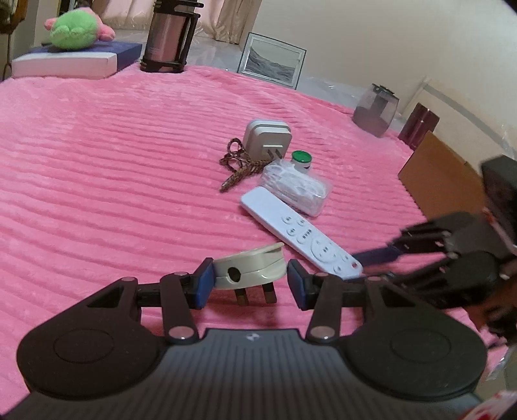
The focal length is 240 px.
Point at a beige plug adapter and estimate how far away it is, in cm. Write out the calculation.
Location: (250, 266)
Opposite edges: (215, 275), (286, 272)
Size in pixels = sqrt((286 - 215)^2 + (275 - 272)^2) = 71 px
Physical size ≈ 4.2 cm
Distance = focal length * physical size / size in pixels = 240 * 4.2 / 71 = 14.2 cm
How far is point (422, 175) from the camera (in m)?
0.392
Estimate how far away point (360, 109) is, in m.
0.679
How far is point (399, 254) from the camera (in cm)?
21.3
